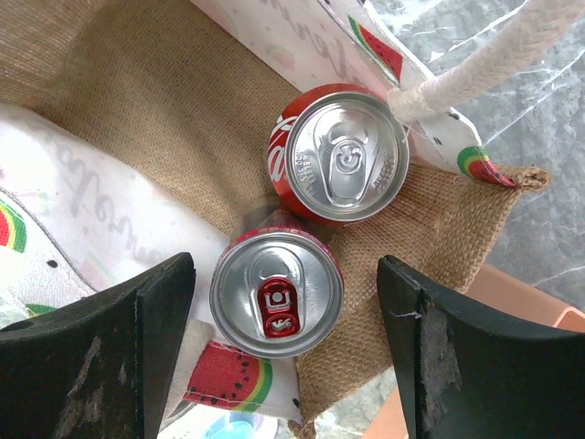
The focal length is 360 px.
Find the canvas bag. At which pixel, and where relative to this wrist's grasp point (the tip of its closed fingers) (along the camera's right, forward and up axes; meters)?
(136, 101), offset (-0.106, 0.090, 0.094)

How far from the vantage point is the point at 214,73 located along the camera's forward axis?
242 mm

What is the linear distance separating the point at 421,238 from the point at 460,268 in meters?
0.023

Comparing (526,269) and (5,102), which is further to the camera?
(526,269)

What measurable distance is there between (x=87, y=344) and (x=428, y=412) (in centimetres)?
8.4

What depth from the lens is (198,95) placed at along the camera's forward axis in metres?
0.244

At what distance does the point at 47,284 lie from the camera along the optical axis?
0.129m

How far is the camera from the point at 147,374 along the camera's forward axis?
9.9cm

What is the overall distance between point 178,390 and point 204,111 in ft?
0.604

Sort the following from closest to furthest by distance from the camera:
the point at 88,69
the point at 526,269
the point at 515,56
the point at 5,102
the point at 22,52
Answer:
the point at 515,56 < the point at 22,52 < the point at 5,102 < the point at 88,69 < the point at 526,269

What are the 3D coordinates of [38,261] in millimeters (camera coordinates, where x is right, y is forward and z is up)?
(-97, 132, -16)

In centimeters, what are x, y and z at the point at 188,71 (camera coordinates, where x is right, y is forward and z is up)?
(-7.4, 23.9, 9.7)

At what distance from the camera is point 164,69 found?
237mm

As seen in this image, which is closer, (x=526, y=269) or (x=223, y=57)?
(x=223, y=57)

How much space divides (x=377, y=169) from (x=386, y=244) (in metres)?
0.032

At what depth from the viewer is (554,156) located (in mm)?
288

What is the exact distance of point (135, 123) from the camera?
9.57 inches

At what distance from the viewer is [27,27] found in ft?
0.499

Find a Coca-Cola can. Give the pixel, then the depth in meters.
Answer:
(343, 156), 0.150 meters
